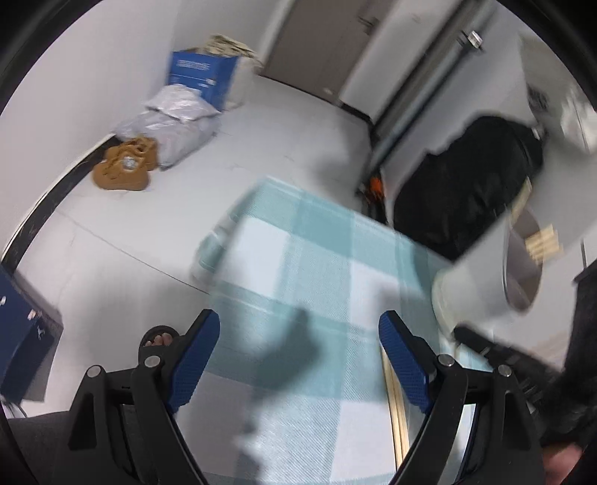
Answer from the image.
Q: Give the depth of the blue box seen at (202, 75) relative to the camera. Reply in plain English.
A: The blue box seen at (202, 75) sits about 747 mm away.
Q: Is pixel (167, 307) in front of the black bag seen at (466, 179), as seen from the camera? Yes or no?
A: no
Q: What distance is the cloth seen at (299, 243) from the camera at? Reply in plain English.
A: It's roughly 227 mm from the lens.
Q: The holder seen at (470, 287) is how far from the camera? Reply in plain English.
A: It's roughly 208 mm from the lens.
